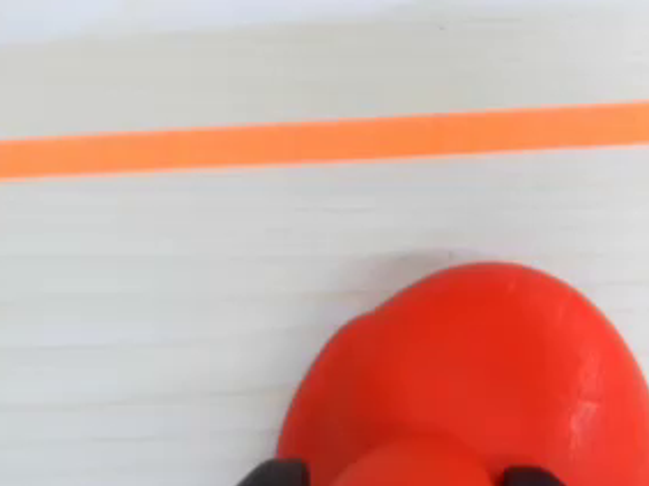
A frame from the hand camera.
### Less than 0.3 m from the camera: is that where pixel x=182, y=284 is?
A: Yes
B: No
A

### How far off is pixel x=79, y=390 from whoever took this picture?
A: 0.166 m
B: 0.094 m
A

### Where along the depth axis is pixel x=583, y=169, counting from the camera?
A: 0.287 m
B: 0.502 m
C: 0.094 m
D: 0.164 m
D

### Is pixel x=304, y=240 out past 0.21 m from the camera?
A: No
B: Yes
A

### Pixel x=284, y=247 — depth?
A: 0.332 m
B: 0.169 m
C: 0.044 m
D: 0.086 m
B

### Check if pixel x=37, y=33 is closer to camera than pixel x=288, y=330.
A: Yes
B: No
B

